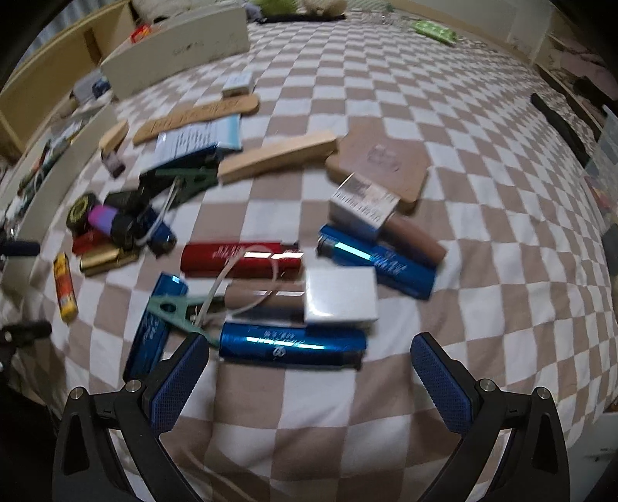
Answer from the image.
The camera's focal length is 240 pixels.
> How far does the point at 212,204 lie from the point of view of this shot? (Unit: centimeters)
~16.9 cm
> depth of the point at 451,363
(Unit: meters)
~0.077 m
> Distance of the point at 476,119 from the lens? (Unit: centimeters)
~23.0 cm
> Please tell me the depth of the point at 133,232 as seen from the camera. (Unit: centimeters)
~14.0 cm
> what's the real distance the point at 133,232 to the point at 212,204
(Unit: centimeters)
~6.7 cm
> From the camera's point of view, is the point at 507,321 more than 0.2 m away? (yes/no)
no
